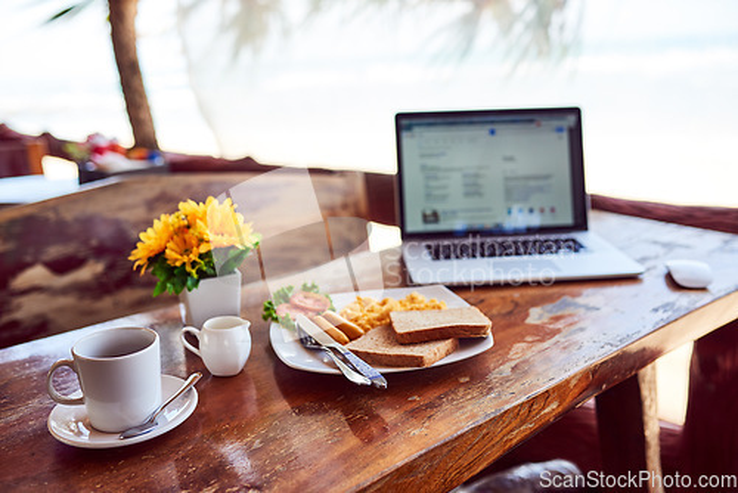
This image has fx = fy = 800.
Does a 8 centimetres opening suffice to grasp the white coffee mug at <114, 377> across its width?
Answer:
Nope
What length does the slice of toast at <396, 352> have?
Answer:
12.2 centimetres
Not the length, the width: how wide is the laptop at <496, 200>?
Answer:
33.4 centimetres
